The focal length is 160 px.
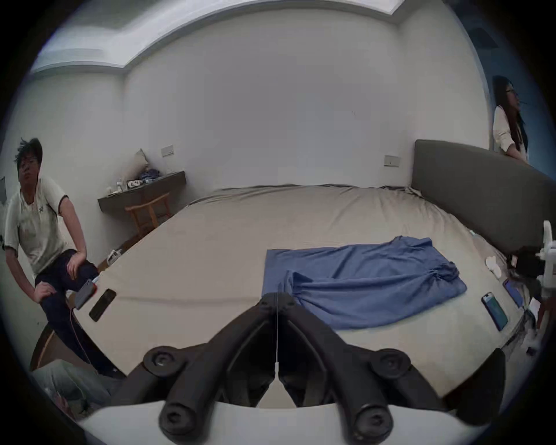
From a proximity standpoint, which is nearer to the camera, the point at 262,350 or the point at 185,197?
the point at 262,350

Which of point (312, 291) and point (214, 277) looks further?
point (214, 277)

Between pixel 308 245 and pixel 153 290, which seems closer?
pixel 153 290

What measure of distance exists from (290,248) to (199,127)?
4.613 feet

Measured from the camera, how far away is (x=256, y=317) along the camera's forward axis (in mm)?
78

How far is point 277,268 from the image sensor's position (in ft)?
1.633

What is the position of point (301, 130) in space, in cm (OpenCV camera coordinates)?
(18.6, -76.1, 120.3)

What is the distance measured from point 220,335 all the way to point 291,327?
1.48 inches

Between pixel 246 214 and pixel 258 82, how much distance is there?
3.714 ft

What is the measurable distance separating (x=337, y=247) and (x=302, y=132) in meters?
1.046

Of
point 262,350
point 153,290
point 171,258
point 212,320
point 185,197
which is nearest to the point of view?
point 262,350

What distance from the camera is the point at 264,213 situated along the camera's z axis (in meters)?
0.898

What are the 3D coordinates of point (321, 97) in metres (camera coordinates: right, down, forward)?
(0.353, -1.019, 1.053)

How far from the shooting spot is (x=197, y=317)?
0.338 m

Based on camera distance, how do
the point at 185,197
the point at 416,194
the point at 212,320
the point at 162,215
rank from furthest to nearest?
the point at 185,197 → the point at 162,215 → the point at 416,194 → the point at 212,320

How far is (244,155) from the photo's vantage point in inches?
52.92

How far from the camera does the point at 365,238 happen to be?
1.998 ft

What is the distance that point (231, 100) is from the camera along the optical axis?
1122 mm

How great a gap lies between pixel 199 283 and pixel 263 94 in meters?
1.407

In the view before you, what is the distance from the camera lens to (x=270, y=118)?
1183 mm

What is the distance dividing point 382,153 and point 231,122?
4.449 feet

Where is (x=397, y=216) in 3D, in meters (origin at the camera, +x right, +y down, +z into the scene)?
(0.663, -0.039, 0.765)

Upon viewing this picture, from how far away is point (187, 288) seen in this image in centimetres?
42.5
